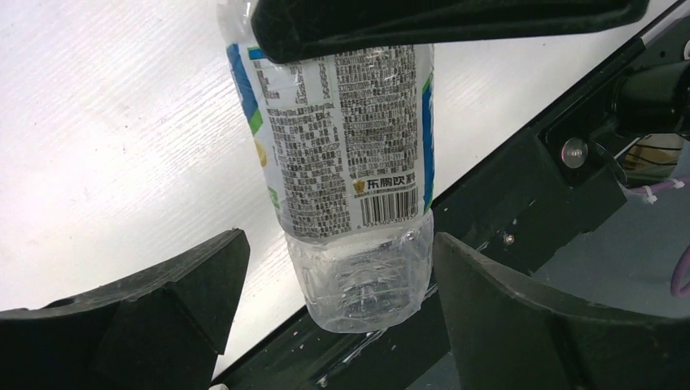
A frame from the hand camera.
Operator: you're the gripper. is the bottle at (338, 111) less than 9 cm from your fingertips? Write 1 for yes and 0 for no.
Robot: 1
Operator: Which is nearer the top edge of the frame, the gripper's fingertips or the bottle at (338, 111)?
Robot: the bottle at (338, 111)
